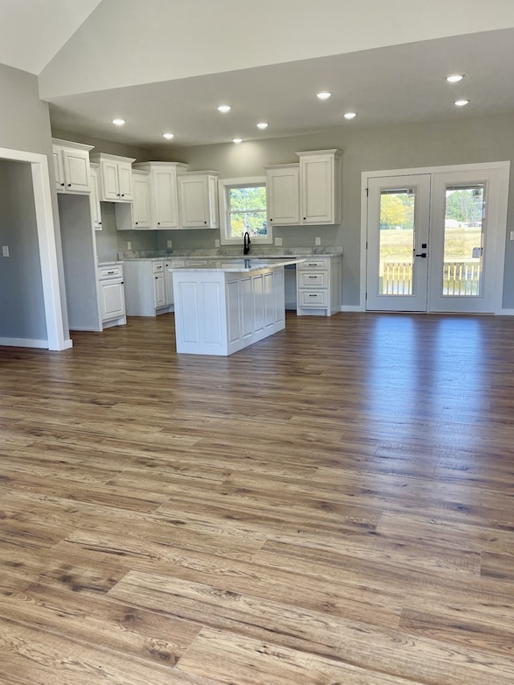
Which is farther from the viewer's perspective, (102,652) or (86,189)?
(86,189)

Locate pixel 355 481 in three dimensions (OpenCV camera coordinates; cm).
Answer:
(50, 71, 277)

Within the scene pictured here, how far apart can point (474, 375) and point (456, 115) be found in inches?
172

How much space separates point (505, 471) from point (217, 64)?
14.0 feet

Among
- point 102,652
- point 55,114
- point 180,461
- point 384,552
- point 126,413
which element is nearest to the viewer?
point 102,652

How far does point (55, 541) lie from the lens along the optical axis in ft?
7.45

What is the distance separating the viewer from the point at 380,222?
27.5 feet

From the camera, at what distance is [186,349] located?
19.5ft

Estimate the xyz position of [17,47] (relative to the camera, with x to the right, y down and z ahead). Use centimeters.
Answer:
(-237, -291, 520)

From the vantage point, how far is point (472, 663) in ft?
5.22

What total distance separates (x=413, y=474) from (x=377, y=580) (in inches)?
37.4

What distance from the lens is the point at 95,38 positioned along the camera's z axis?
17.6 ft

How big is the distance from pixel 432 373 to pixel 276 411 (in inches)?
66.2

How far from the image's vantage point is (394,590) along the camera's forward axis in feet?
6.29

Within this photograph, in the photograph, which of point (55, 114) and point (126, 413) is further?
point (55, 114)

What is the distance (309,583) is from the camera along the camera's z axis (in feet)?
6.45

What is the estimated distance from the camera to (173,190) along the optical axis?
9078mm

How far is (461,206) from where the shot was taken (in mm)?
7936

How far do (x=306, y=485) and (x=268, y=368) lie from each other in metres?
2.49

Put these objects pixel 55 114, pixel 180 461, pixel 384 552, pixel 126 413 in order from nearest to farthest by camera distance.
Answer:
pixel 384 552 → pixel 180 461 → pixel 126 413 → pixel 55 114

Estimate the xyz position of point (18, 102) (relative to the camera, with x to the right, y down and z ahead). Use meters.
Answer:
(-2.49, -2.51, 5.53)

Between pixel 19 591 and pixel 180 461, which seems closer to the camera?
pixel 19 591

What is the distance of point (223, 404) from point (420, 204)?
17.9 feet
